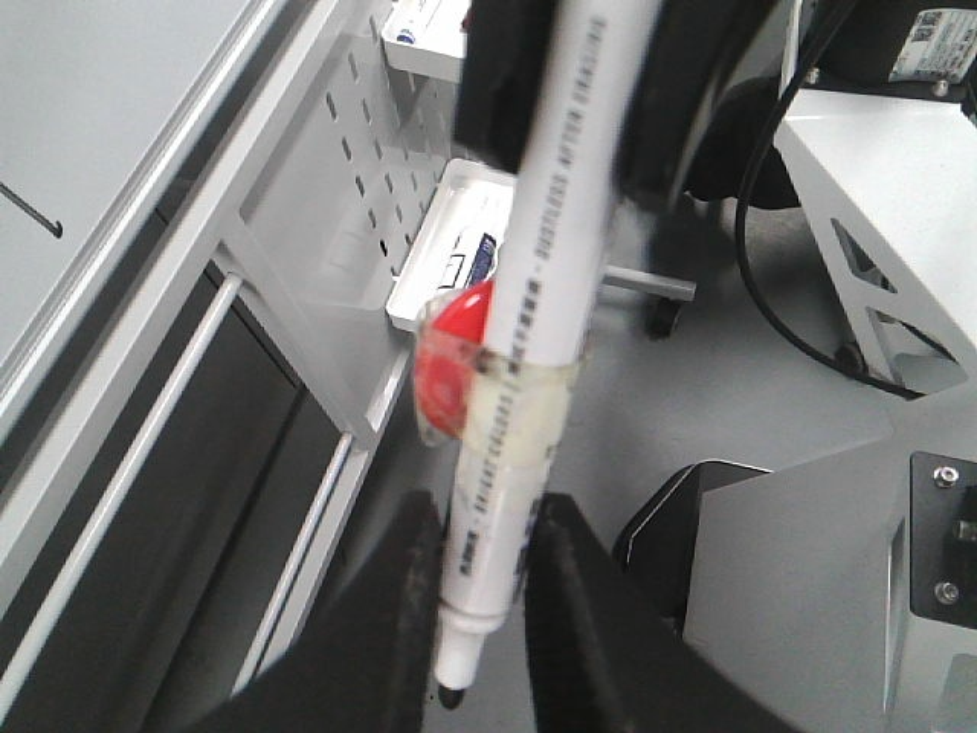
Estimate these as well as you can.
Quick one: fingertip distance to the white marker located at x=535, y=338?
It's 1.7 inches.
